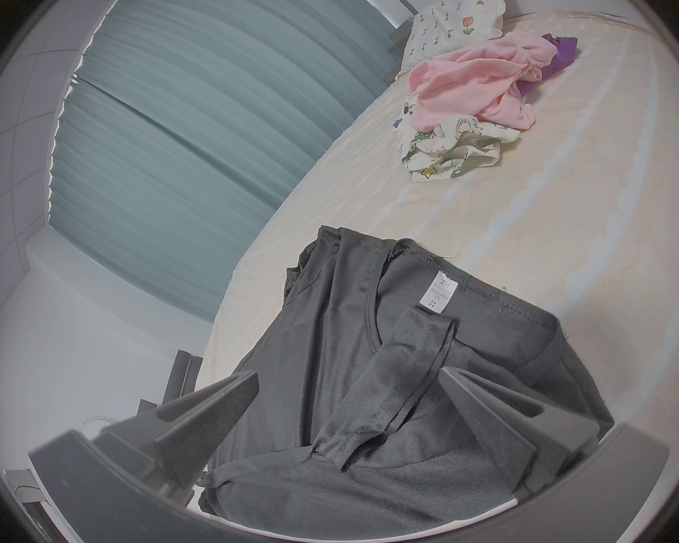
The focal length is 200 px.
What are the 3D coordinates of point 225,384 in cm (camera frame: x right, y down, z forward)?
(-4.9, 4.7, 7.1)

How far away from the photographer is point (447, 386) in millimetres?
80

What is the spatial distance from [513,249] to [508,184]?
7.4 centimetres

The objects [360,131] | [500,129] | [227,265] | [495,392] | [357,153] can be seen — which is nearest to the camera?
[495,392]

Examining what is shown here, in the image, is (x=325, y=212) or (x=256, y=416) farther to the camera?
(x=325, y=212)

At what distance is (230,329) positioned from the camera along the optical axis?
645 millimetres

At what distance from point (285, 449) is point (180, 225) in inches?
75.15

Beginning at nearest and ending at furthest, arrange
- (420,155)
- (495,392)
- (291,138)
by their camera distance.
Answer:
(495,392) < (420,155) < (291,138)

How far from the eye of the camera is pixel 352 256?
0.857 feet

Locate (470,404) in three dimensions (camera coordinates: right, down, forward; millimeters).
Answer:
(53, 54, 62)

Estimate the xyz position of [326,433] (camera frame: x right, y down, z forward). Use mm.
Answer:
(-12, 146, 149)

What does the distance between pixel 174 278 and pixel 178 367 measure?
3.046 ft

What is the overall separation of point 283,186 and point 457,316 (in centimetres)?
154.0

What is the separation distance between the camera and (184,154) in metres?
1.098

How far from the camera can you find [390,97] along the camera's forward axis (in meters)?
0.657

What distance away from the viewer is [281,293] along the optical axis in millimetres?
421

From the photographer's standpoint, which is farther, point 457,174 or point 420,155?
point 420,155

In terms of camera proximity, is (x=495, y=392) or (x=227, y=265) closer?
(x=495, y=392)

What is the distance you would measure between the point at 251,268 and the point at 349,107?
4.114 ft

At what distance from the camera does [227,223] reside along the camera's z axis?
1.516 m

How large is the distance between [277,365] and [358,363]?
6.25 inches

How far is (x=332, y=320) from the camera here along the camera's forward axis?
0.230m

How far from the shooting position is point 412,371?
0.135m
